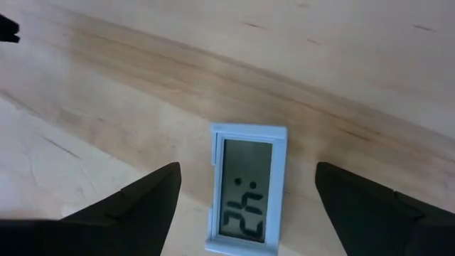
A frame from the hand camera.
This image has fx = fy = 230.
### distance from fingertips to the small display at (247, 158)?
10 millimetres

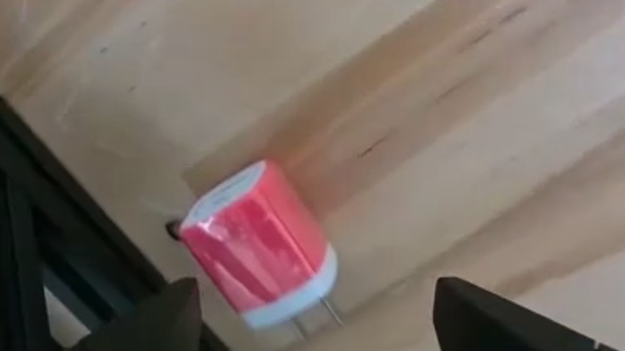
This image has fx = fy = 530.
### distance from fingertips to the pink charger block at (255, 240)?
35 millimetres

